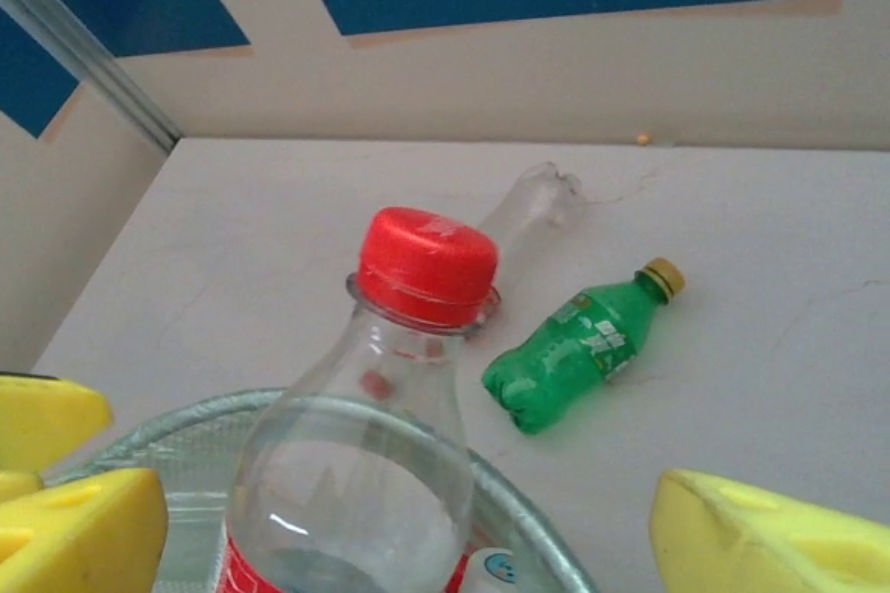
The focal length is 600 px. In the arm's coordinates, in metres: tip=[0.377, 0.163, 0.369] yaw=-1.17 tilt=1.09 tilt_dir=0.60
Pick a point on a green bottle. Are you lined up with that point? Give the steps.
Green bottle: at (597, 332)
Going straight down, the gripper lands at: (524, 576)
Error right in the picture ≈ 0.026 m
Error up in the picture ≈ 0.178 m
Picture right, in the arm's axes = (cos(yaw), sin(yaw)) = (cos(-1.17), sin(-1.17)) = (0.390, -0.921)
Picture up, in the arm's axes = (-sin(yaw), cos(yaw)) = (0.921, 0.390)
Move = error right · picture right + error up · picture up = 0.026 · (0.390, -0.921) + 0.178 · (0.921, 0.390) = (0.174, 0.045) m
Goal = tip + move = (0.377, 0.163) + (0.174, 0.045) = (0.551, 0.208) m
Length of the move = √(0.174² + 0.045²) = 0.180 m
Lined up (within 0.02 m)? 0.180 ≥ 0.02, so no
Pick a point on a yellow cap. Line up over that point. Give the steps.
Yellow cap: at (665, 274)
Going straight down, the gripper lands at: (524, 576)
Error right in the picture ≈ 0.080 m
Error up in the picture ≈ 0.221 m
Picture right, in the arm's axes = (cos(yaw), sin(yaw)) = (cos(-1.17), sin(-1.17)) = (0.390, -0.921)
Picture up, in the arm's axes = (-sin(yaw), cos(yaw)) = (0.921, 0.390)
Move = error right · picture right + error up · picture up = 0.080 · (0.390, -0.921) + 0.221 · (0.921, 0.390) = (0.235, 0.013) m
Goal = tip + move = (0.377, 0.163) + (0.235, 0.013) = (0.612, 0.176) m
Length of the move = √(0.235² + 0.013²) = 0.235 m
Lined up to begin with (within 0.02 m)? 0.235 ≥ 0.02, so no
